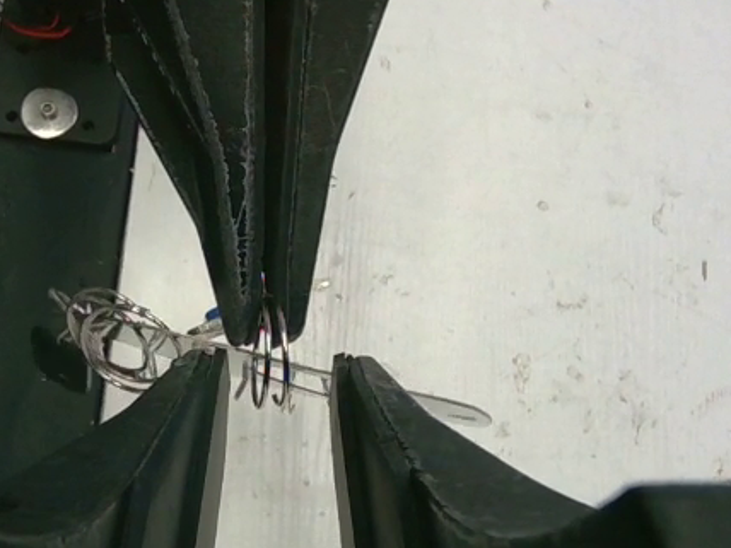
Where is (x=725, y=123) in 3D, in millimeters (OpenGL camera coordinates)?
(231, 97, -502)

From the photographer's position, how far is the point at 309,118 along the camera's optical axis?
13.1 cm

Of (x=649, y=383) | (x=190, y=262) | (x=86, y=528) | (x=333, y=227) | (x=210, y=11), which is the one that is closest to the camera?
(x=86, y=528)

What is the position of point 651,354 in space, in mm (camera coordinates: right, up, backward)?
(166, -47, -451)

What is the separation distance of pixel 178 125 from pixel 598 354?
34.1 cm

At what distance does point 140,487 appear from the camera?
0.079 meters

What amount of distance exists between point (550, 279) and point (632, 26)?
0.186m

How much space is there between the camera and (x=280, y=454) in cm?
38.2

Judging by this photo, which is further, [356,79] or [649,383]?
[649,383]

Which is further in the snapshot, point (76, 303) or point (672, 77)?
point (672, 77)

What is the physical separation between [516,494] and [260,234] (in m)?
0.077

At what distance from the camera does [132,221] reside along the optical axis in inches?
15.31

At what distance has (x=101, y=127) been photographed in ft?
1.270

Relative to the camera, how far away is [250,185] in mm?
134

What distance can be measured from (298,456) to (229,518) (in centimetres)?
4.6

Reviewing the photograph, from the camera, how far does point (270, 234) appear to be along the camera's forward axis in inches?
5.57

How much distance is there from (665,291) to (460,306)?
0.131m

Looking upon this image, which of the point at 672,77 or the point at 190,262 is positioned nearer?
the point at 190,262

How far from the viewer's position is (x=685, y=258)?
0.472m

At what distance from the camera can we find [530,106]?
0.467m

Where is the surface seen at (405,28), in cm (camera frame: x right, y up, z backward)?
(2.4, 15.0, -45.8)

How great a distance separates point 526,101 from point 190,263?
0.754 feet

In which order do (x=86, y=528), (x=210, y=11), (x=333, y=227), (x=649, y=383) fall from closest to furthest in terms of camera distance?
1. (x=86, y=528)
2. (x=210, y=11)
3. (x=333, y=227)
4. (x=649, y=383)
